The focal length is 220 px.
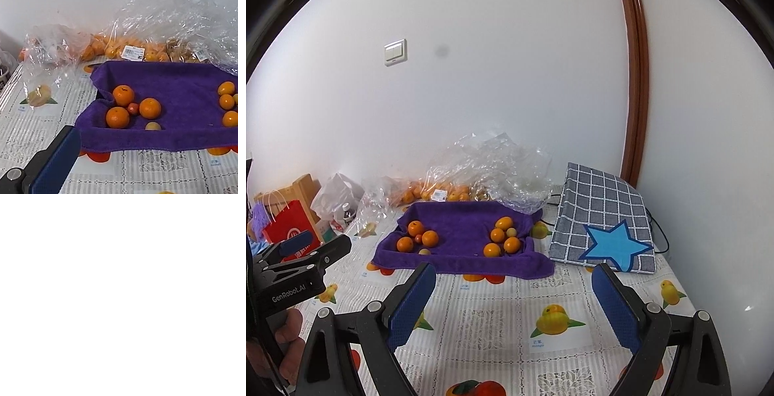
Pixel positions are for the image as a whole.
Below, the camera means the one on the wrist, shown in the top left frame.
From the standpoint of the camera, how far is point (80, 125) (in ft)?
1.185

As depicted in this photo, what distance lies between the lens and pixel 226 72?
1.495ft

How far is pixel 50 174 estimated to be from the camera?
88 millimetres

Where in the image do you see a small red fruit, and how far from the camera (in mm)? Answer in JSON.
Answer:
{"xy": [132, 108], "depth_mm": 402}

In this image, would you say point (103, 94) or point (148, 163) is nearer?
point (148, 163)

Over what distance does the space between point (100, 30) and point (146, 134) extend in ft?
1.347

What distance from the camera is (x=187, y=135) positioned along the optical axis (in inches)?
13.14

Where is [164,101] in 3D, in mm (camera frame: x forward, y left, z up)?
(437, -93, -10)

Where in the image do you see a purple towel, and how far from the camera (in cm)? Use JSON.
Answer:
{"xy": [180, 105], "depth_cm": 42.6}

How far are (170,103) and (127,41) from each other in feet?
0.733

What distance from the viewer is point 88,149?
0.348 meters

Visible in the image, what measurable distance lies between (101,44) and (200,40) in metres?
0.267

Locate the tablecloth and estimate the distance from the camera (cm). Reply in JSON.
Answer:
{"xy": [106, 193], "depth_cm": 29.7}

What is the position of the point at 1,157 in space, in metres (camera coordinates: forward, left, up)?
(0.341, 0.216, -0.113)

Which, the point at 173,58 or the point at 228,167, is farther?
the point at 173,58

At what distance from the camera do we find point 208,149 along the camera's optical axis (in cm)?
34.4

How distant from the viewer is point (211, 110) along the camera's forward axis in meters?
0.405

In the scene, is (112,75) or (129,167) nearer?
(129,167)

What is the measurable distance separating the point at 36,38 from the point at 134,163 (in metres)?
0.378

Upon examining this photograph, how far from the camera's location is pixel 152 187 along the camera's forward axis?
0.985 feet
